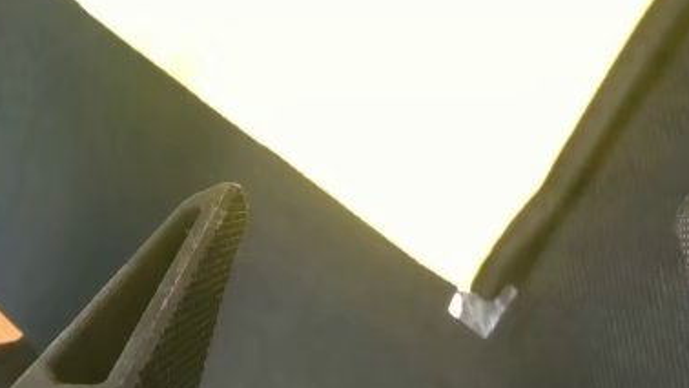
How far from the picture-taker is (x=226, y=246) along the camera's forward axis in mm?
117

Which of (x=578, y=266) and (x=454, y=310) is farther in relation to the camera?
(x=454, y=310)

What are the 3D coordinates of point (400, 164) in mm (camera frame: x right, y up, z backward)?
(20, 10, -209)

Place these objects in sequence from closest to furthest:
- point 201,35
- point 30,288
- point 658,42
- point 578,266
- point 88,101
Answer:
1. point 658,42
2. point 578,266
3. point 201,35
4. point 88,101
5. point 30,288

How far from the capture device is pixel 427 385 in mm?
224

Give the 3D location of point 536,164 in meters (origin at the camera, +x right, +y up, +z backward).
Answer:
(0.062, 0.009, -0.185)

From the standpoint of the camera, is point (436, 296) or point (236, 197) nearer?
point (236, 197)

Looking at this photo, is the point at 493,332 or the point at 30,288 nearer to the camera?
the point at 493,332

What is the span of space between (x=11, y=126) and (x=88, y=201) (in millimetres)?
68

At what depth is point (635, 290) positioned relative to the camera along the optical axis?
7.05 inches

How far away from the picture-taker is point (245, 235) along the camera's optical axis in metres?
0.27

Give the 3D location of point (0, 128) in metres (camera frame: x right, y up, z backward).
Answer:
(-0.187, 0.035, -0.349)

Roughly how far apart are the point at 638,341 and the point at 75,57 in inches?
11.21

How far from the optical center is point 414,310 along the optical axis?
225 millimetres

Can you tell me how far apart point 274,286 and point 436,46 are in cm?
12.5

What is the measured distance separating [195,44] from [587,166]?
165 mm

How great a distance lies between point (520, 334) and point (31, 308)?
0.942 feet

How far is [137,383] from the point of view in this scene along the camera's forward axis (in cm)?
8.0

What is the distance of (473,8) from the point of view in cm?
18.8

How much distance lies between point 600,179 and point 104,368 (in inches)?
6.05

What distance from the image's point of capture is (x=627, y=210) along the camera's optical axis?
0.586ft

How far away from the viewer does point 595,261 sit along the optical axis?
0.609ft

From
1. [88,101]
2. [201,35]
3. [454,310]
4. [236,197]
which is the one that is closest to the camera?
[236,197]
